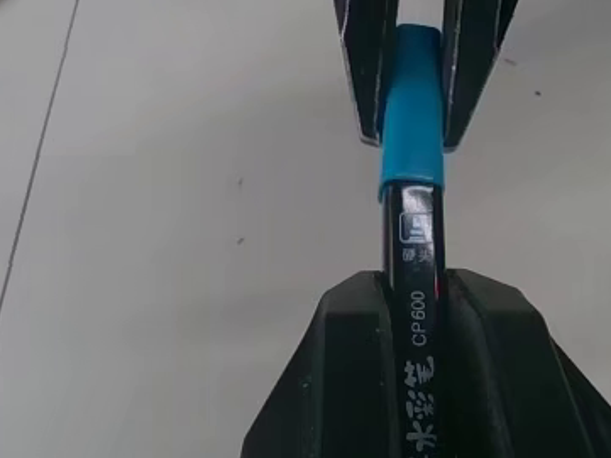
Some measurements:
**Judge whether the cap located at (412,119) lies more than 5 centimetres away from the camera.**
Yes

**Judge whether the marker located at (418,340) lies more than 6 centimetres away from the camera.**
Yes

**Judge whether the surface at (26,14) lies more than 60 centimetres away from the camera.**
No

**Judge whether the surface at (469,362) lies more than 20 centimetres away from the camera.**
No

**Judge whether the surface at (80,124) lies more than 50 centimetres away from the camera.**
No

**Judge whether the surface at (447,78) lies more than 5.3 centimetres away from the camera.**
Yes

